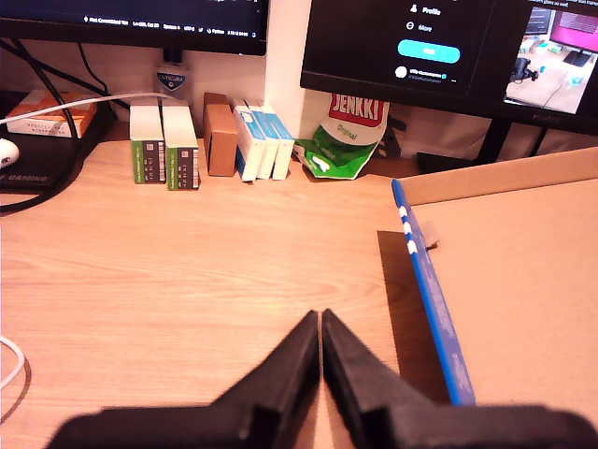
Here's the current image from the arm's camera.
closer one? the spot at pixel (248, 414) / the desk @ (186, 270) The spot at pixel (248, 414) is closer to the camera.
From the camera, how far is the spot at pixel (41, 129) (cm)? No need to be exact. Estimated at 47 cm.
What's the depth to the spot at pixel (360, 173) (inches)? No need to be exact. 22 in or so.
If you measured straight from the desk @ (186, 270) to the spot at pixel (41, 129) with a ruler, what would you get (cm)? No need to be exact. Approximately 27 cm.
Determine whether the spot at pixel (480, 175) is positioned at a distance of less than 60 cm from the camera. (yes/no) Yes.
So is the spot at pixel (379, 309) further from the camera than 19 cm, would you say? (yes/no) Yes.
